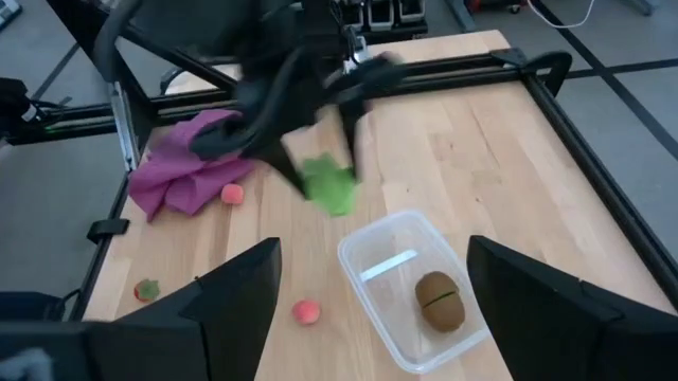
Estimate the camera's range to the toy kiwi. 379mm
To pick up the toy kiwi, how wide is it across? 43mm
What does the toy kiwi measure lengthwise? 64mm
